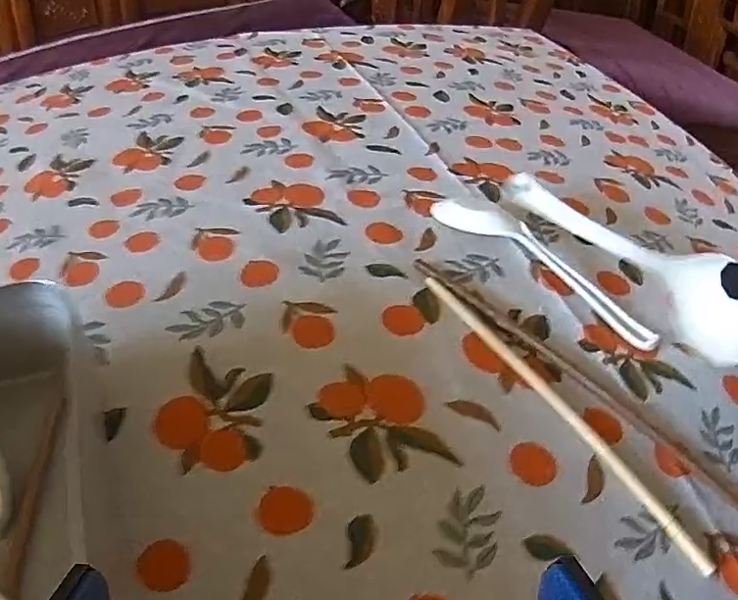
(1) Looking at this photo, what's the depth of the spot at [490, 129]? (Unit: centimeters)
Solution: ~46.5 cm
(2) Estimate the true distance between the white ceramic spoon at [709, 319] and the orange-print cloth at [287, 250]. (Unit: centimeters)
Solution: ~22.8 cm
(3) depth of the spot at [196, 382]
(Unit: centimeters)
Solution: ~25.3 cm
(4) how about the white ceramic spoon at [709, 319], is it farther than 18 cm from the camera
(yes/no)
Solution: yes
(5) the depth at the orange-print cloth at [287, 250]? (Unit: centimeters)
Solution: ~32.7 cm
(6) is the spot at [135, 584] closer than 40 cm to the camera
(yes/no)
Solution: yes
